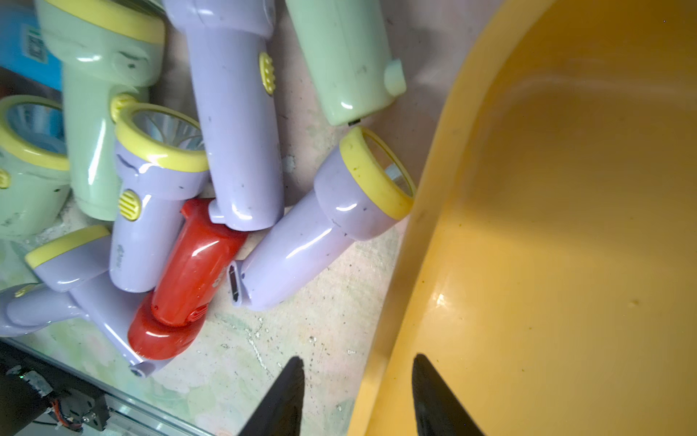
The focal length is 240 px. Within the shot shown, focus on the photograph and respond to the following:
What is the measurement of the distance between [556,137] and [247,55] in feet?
0.480

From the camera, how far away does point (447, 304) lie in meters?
0.154

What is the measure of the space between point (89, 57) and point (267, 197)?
10.1 cm

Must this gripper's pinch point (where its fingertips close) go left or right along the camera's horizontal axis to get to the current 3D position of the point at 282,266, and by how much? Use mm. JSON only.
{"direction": "left", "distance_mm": 37}

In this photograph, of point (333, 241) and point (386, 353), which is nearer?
point (386, 353)

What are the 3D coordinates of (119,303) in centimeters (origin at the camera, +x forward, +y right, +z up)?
(19.0, -18.0, -5.8)

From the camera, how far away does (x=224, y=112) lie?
0.113 metres

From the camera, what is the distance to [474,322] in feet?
0.502

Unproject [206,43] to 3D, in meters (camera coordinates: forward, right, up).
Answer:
(0.103, -0.061, 0.071)

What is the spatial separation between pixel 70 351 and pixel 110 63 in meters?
0.356

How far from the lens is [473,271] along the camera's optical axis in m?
0.143

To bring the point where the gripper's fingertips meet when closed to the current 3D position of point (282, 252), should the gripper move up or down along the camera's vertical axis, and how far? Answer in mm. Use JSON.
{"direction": "up", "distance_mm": 36}

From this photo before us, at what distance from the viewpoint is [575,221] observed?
123 millimetres

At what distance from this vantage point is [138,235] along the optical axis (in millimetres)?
150

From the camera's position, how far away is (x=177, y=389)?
0.265 metres

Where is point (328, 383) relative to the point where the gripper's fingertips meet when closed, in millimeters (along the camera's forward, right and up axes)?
(110, -19, -74)

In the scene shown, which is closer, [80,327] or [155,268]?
[155,268]

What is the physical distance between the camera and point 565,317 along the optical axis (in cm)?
13.9

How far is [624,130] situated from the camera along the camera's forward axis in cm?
10.8

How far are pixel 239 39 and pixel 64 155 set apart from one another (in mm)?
145

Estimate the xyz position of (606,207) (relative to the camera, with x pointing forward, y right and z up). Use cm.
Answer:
(11.8, 12.4, 0.7)

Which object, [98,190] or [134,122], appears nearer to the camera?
[134,122]

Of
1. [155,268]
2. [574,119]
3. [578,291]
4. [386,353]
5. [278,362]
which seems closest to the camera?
[386,353]

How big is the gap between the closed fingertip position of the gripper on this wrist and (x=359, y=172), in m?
0.071

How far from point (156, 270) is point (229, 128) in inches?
4.62

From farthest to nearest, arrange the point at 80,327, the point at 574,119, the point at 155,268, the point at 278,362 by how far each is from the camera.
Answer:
1. the point at 80,327
2. the point at 278,362
3. the point at 155,268
4. the point at 574,119

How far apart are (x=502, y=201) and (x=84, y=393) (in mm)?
488
